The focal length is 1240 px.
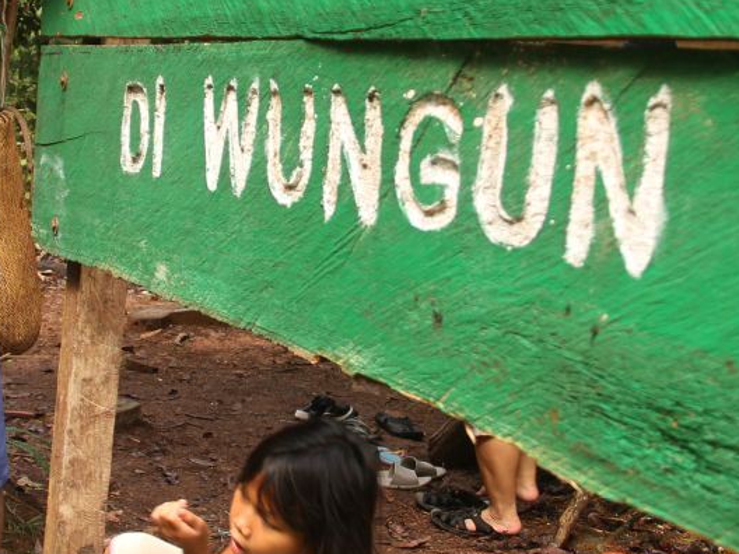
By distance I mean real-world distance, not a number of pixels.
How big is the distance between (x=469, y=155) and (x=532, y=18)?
16cm

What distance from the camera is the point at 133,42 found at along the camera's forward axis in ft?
6.55

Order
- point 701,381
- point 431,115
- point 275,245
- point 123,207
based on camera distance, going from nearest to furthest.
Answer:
1. point 701,381
2. point 431,115
3. point 275,245
4. point 123,207

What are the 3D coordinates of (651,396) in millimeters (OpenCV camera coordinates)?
(233, 99, 1052)

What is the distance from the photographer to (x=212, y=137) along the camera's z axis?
5.56 ft

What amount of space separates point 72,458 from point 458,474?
3.38m

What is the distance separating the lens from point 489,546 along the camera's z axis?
4.67 m

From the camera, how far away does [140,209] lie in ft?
6.29

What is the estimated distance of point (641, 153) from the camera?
1041 mm

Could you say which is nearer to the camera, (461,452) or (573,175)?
(573,175)

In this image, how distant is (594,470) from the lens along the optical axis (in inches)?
43.5

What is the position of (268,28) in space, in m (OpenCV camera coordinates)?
(-0.13, -0.32, 1.57)

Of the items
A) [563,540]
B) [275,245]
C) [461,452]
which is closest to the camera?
[275,245]

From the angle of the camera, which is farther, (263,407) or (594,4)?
(263,407)

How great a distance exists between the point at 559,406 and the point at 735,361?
0.21m

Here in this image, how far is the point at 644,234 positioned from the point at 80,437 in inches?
61.4

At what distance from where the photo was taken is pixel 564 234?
1.12 metres

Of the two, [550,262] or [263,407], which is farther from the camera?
[263,407]

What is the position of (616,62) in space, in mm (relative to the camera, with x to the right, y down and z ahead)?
(208, -182, 1062)

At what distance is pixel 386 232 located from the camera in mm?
1358

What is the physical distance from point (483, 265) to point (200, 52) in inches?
27.1

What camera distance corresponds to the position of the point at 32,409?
18.7ft

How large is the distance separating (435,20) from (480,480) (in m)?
4.38
